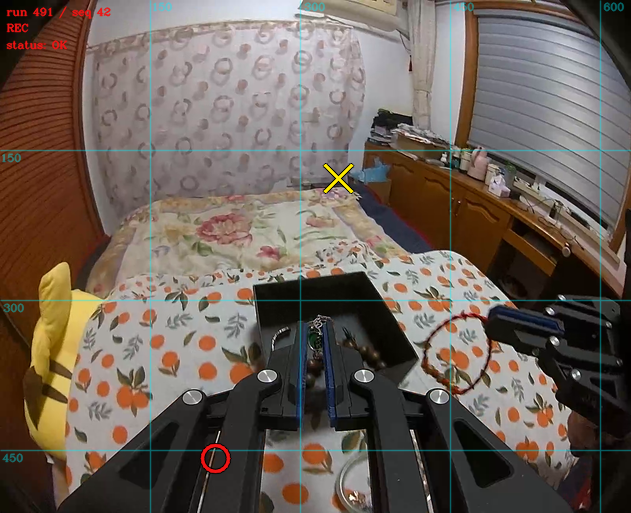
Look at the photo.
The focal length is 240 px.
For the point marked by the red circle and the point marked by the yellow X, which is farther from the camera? That would be the point marked by the yellow X.
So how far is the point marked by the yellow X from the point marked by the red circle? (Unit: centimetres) Roughly 228.1 centimetres.
